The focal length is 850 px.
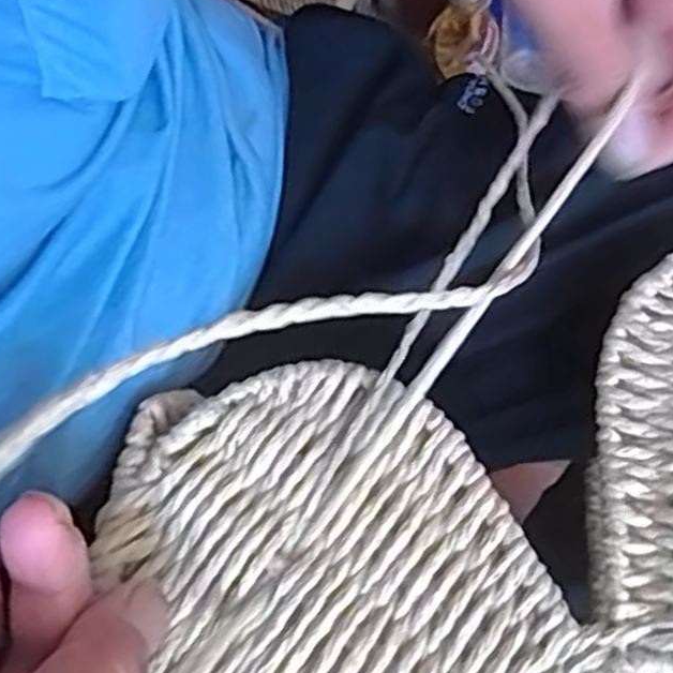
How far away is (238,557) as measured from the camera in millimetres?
273

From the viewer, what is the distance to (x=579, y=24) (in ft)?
0.854

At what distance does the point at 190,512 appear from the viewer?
0.283 m

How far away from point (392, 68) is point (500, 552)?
0.229m

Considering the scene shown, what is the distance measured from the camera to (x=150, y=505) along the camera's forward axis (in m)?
0.288

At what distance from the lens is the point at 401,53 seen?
390mm

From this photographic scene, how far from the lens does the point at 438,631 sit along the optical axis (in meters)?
0.253

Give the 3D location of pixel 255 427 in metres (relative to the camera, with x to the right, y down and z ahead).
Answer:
(-0.023, 0.027, 0.289)

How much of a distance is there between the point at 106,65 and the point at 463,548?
179mm

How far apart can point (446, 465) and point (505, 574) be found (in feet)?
0.117

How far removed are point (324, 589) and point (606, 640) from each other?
8.0cm

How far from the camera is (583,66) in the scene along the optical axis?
268 millimetres

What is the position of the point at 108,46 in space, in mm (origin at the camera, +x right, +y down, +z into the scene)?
(-66, -86, 256)

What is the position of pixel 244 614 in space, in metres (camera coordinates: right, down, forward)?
(-0.023, 0.075, 0.267)

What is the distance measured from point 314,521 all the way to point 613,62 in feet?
0.570

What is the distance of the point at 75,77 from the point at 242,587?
0.513 feet

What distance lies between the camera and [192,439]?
0.294 meters

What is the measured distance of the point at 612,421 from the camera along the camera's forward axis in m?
0.267
